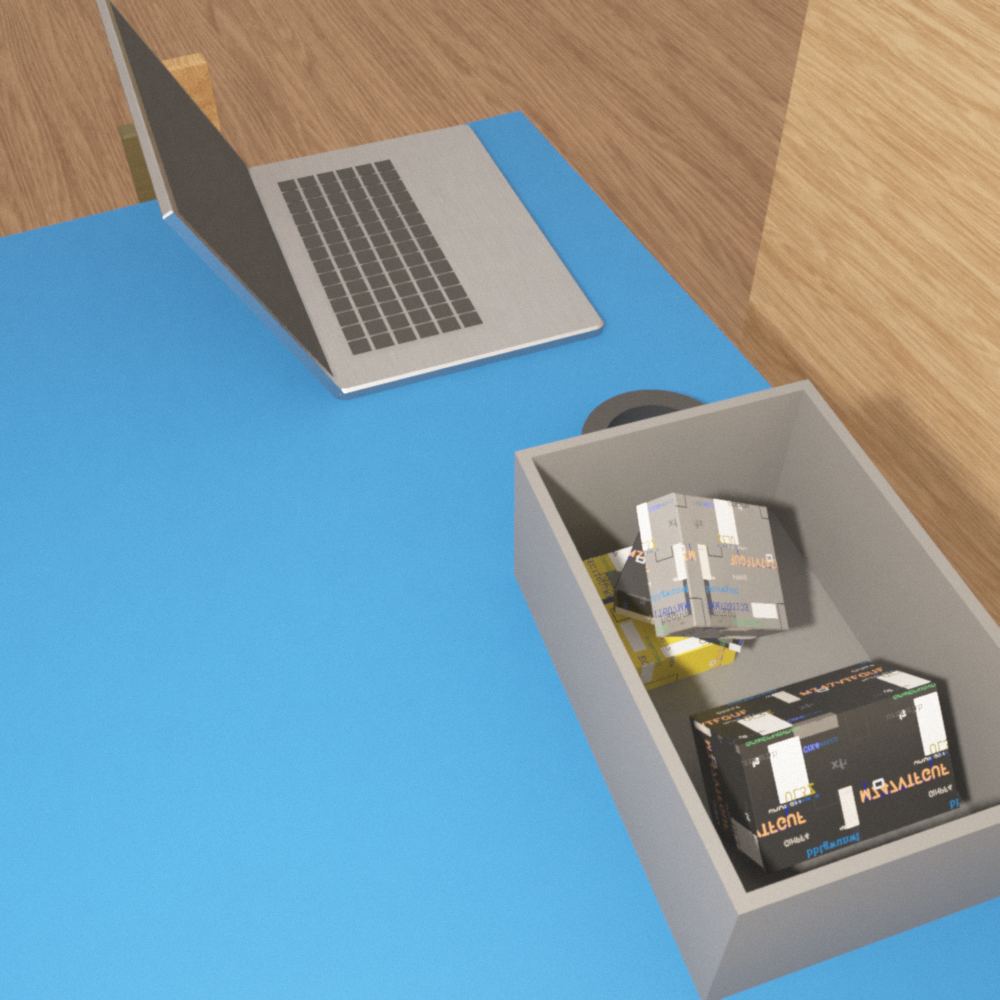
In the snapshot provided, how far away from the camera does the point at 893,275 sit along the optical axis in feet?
4.197

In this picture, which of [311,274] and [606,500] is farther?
[311,274]

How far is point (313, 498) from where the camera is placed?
2.715 feet

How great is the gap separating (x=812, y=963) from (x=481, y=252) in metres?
0.639

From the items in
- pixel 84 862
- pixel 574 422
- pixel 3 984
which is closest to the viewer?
pixel 3 984

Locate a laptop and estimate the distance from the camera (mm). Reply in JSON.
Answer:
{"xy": [357, 241], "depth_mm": 1014}

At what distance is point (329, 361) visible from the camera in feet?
2.971

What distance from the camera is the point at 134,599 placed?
76.8cm

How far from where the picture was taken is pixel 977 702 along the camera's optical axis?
62.6 centimetres

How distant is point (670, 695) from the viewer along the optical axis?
71.2cm

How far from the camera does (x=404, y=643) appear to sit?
2.437 feet

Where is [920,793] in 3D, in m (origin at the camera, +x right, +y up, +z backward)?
(0.223, -0.156, -0.605)

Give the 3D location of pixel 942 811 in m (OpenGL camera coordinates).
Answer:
(0.236, -0.166, -0.608)

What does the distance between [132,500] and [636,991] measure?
48.3 centimetres

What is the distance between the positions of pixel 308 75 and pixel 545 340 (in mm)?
2299

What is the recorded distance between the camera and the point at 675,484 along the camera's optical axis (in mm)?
754

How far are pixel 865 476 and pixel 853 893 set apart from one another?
25.2 cm

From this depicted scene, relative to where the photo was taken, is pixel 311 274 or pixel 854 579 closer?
pixel 854 579
